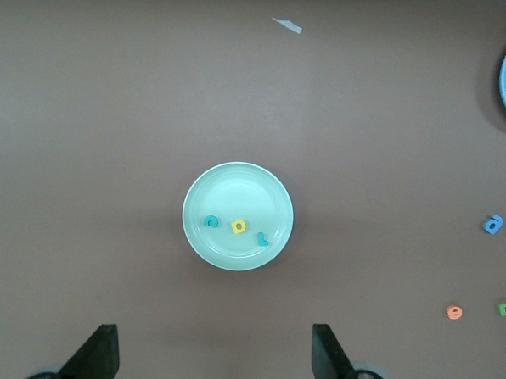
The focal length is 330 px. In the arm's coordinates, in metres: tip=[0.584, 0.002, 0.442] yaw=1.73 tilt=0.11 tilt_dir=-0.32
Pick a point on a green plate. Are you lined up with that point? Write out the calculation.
Green plate: at (239, 186)
Going straight down, the gripper lands at: (243, 196)
Error right in the picture ≈ -0.007 m
Error up in the picture ≈ 0.018 m
Picture right, in the arm's axes = (cos(yaw), sin(yaw)) = (cos(1.73), sin(1.73)) = (-0.159, 0.987)
Picture up, in the arm's axes = (-sin(yaw), cos(yaw)) = (-0.987, -0.159)
Move = error right · picture right + error up · picture up = -0.007 · (-0.159, 0.987) + 0.018 · (-0.987, -0.159) = (-0.017, -0.010) m
New position = tip + move = (0.584, 0.002) + (-0.017, -0.010) = (0.567, -0.008) m
Distance to move = √((-0.017)² + (-0.010)²) = 0.01972 m
Lined up (within 0.02 m)? 0.01972 < 0.02, so yes
